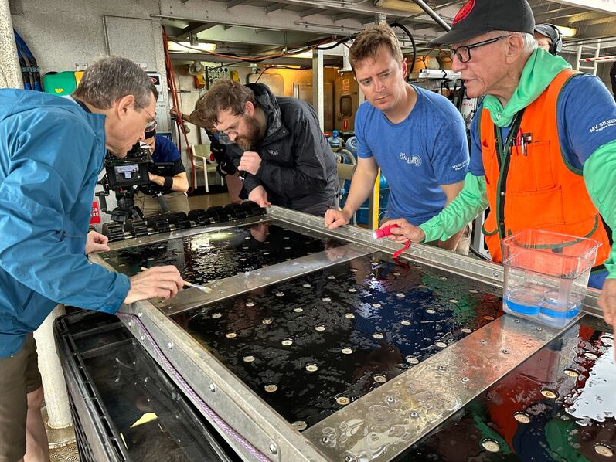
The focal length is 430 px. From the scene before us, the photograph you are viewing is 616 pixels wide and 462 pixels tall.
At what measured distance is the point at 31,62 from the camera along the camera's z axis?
344 cm

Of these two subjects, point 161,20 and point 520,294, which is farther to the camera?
point 161,20

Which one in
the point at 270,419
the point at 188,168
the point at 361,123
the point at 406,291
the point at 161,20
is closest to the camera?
the point at 270,419

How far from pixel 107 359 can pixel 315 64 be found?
15.9 ft

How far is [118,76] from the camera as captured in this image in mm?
1300

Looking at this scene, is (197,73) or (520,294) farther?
(197,73)

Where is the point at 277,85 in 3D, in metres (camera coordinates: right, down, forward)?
(-0.65, -3.07, 9.00)

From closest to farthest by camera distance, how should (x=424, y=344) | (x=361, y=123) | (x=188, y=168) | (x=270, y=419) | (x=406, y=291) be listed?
(x=270, y=419) < (x=424, y=344) < (x=406, y=291) < (x=361, y=123) < (x=188, y=168)

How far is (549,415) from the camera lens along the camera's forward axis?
2.42 ft

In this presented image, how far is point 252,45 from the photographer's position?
7026 mm

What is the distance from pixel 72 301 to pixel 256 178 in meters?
1.48

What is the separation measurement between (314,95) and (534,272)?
15.6 ft

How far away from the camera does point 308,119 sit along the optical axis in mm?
2363

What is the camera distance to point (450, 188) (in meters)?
1.95

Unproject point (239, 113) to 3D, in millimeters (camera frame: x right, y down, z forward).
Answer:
(-360, -616, 2236)

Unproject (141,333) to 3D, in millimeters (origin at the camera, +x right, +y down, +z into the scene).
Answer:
(-438, 268, 1121)

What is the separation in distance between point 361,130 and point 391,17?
10.1 ft

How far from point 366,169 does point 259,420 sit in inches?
71.3

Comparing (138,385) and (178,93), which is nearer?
(138,385)

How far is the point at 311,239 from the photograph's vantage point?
5.85 feet

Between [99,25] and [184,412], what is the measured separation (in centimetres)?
382

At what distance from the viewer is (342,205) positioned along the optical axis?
188 inches

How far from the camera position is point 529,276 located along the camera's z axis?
1.11 m
